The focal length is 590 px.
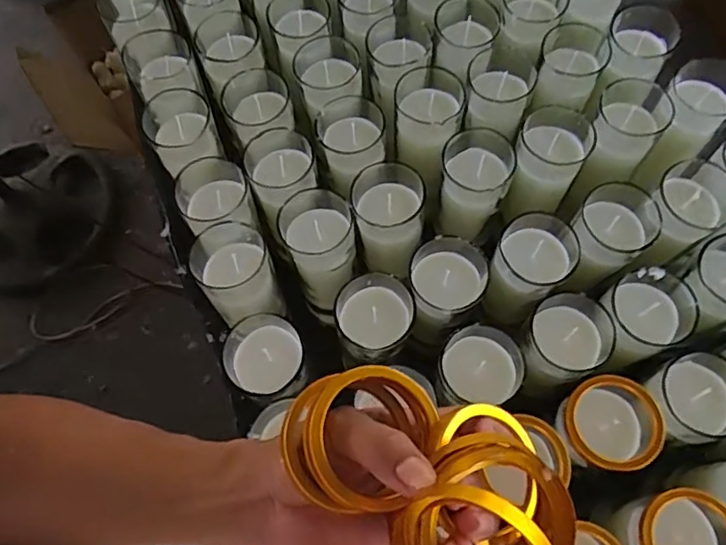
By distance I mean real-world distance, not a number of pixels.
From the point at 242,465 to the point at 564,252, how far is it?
352 millimetres

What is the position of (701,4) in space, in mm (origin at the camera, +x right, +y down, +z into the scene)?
(1061, -840, 1845)

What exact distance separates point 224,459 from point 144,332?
1.382 meters

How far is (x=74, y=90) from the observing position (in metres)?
1.326

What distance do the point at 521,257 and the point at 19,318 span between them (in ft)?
5.382

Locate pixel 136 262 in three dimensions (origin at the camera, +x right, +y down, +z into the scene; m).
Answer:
(-0.636, -0.027, 1.653)

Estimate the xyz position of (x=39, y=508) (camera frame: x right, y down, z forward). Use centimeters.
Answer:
(-19.3, 14.0, 35.0)

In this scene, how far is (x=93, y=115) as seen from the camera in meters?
1.303

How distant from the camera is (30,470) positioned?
1.147 ft

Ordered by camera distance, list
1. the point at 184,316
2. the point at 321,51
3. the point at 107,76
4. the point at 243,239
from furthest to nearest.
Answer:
the point at 184,316, the point at 107,76, the point at 321,51, the point at 243,239

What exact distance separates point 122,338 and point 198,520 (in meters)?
1.434

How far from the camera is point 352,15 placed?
2.158 feet

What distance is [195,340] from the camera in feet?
5.154

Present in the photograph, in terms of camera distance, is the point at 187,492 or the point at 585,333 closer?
the point at 187,492

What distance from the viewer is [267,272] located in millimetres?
559

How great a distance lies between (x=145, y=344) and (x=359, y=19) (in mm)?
1236

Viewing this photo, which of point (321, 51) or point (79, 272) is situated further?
point (79, 272)

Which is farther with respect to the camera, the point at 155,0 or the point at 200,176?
the point at 155,0

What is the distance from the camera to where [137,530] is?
1.154ft

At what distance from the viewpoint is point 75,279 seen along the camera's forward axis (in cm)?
167.7

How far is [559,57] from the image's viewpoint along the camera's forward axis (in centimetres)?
63.0

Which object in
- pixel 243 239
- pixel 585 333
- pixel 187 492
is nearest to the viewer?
pixel 187 492

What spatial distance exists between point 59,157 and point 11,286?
1.460 ft
